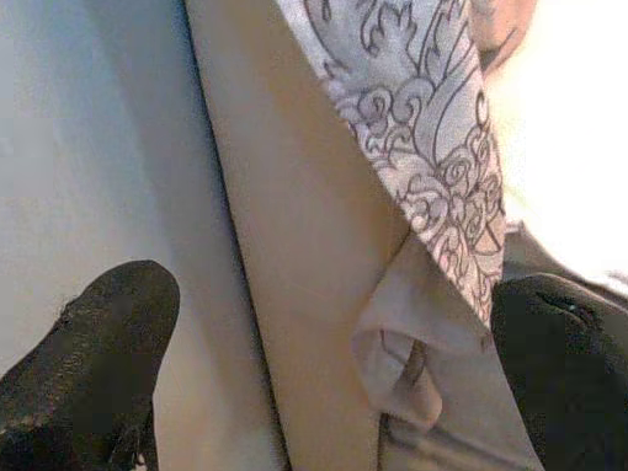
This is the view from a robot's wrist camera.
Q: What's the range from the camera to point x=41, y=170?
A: 24.8 cm.
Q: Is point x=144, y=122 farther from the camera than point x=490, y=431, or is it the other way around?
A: Point x=490, y=431.
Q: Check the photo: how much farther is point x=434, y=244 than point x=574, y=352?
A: 22.0 cm.
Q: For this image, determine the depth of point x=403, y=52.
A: 24.4 cm.
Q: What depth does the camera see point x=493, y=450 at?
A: 55.4 cm.
